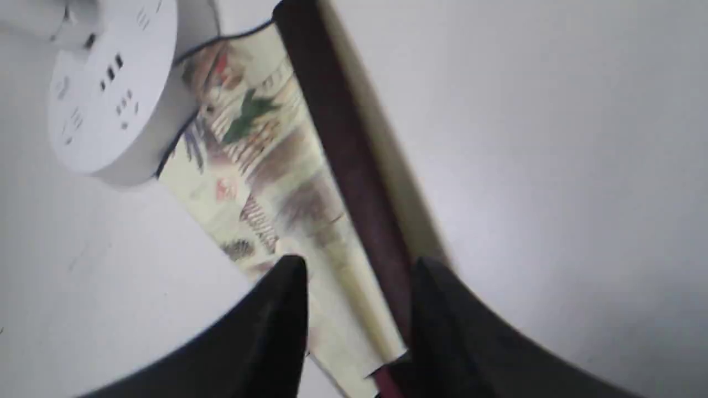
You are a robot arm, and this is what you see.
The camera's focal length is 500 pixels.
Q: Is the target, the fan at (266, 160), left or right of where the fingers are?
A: left
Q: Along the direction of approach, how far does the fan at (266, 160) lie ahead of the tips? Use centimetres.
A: 13.7
